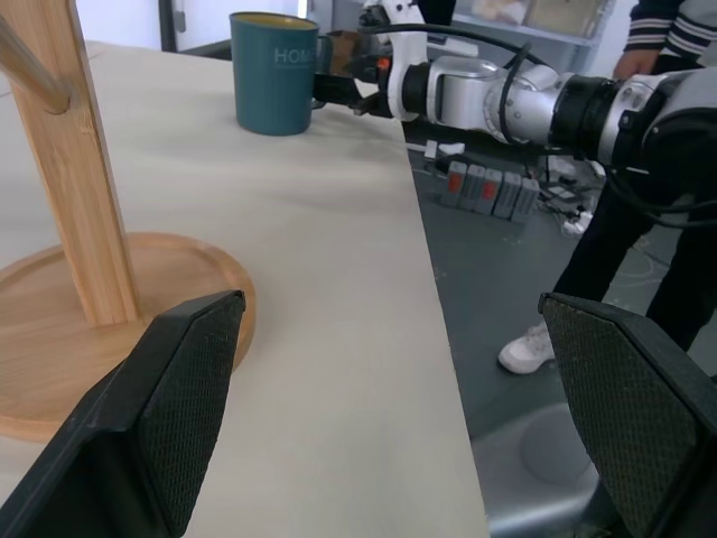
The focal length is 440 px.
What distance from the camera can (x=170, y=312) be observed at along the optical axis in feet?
0.264

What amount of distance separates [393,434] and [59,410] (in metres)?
0.135

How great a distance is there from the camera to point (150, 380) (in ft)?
0.207

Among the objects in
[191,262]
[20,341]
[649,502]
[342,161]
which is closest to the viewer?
[649,502]

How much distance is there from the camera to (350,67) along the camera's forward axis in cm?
47.3

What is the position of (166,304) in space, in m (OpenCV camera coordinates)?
(-0.096, 0.017, 0.222)

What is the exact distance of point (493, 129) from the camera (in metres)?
0.404

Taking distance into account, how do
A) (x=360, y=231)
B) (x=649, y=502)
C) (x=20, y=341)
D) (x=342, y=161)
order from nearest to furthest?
(x=649, y=502), (x=20, y=341), (x=360, y=231), (x=342, y=161)

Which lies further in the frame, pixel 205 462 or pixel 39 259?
pixel 39 259

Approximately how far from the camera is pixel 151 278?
0.781 feet

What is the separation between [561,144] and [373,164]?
0.167 meters

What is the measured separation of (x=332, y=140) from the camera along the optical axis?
1.533 ft

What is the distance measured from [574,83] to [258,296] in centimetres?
30.5

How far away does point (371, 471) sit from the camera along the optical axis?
179 mm

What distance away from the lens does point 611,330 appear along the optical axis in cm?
7.8

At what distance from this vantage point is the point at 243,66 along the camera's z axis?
423 millimetres

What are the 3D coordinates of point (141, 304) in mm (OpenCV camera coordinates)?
(-107, 16, 219)

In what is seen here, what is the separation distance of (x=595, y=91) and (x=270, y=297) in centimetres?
30.0

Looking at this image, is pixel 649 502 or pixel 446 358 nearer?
pixel 649 502

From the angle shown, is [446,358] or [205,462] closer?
[205,462]

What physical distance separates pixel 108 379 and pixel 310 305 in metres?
0.191

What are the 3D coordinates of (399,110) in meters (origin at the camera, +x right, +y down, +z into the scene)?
(0.042, -0.161, 0.442)

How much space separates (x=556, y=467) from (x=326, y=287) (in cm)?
23.2
